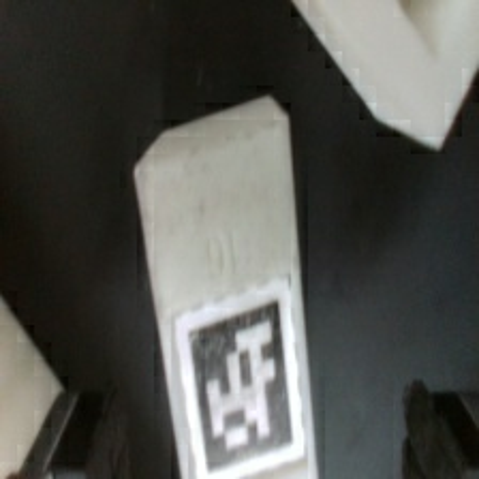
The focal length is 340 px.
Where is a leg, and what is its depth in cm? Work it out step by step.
Position in the image: (221, 236)
Edge pixels: (155, 298), (300, 286)
Size in pixels = √((300 - 155)² + (298 - 286)²) = 145 px
Real size ≈ 3.0 cm
Depth = focal length × real size / size in pixels = 340 × 3.0 / 145 = 7.0 cm
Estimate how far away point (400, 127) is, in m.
0.075
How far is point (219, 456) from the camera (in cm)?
7.5
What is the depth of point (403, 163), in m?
0.095
